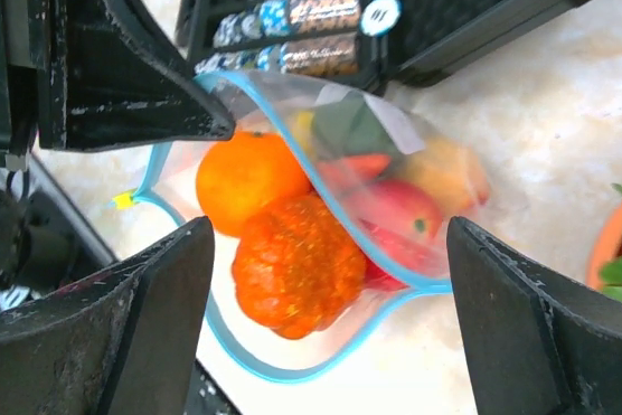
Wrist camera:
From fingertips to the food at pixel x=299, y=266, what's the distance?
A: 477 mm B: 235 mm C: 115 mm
C
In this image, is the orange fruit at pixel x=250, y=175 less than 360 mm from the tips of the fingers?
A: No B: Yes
B
